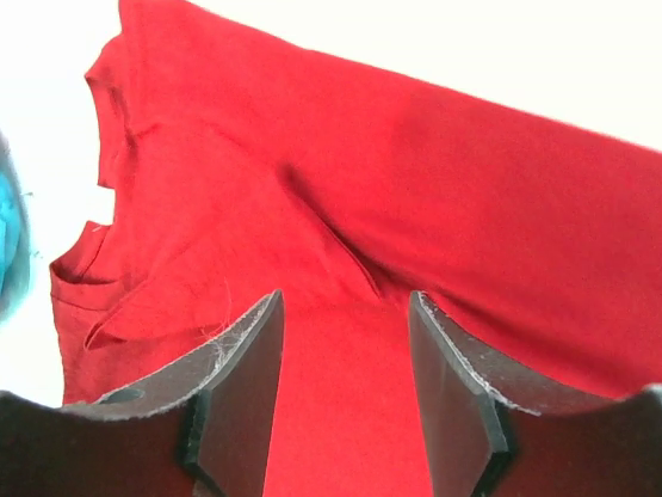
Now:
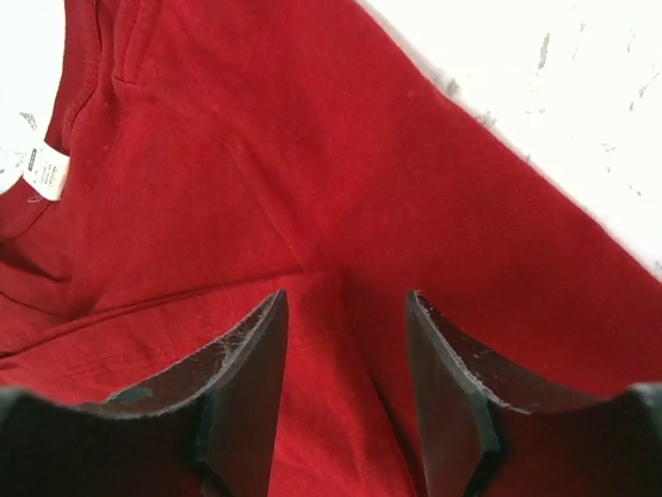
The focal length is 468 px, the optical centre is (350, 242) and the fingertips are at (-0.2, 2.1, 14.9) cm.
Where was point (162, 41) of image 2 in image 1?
[155, 90]
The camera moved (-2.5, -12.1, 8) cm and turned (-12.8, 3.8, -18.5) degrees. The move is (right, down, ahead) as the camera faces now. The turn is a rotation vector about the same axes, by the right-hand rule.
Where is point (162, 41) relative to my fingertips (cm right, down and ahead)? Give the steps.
Same point in image 1: (155, 90)
Lens distortion: small
Without the rotation = (155, 90) rotated by (12.8, -3.8, 18.5) degrees = (177, -113)
Parallax in y = -113 - 41 = -154 px
Pixels from centre = -113 - 242 = -355 px
Depth = (focal length * move down - pixels from centre * move ahead) / parallax = (468 * (-12.1) - (-355) * 8) / (-154) = (-5662.8 - (-2840)) / (-154) = -2822.8 / (-154) = 18.3 cm
Right of the camera = (x - centre x) * depth / focal length = (162 - 350) * 18.3 / 468 = -7.4 cm
Down from the camera = (y - centre y) * depth / focal length = (41 - 242) * 18.3 / 468 = -7.9 cm
From the fingertips = (right, down, depth) - fingertips = (-7.4, -7.9, 18.3) - (-0.2, 2.1, 14.9) = (-7.2, -10.0, 3.4) cm
Between the fingers? no
